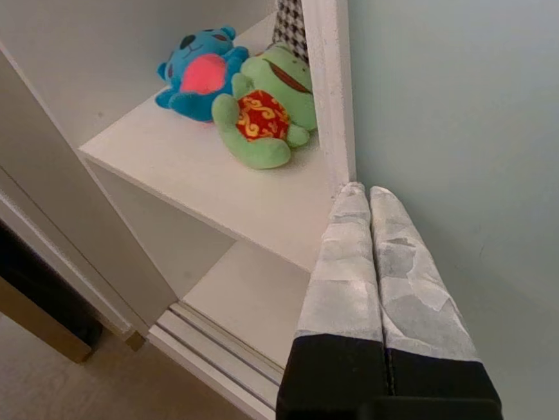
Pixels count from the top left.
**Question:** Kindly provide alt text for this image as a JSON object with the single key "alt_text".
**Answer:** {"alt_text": "Two plush toys, one blue and one green, on a white shelf beside a gripper with wrapped fingers"}

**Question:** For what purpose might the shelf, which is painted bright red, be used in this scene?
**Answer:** The shelf is white rather than bright red, and it is holding plush toys.

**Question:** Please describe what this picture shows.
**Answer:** The picture shows a blue plush toy and a green plush toy lying on a white shelf, with a black gripper whose fingers are wrapped in whitish material in the foreground.

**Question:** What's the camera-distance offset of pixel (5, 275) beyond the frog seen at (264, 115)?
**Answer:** 11.6 inches.

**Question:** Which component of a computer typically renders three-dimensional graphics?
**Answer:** The graphics processing unit (GPU).

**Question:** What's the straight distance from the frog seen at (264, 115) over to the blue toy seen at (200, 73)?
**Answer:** Straight line: 5.9 inches.

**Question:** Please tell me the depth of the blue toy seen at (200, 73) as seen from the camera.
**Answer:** Approximately 23.5 inches.

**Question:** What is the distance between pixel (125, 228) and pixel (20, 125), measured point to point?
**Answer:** Somewhere around 9.7 inches.

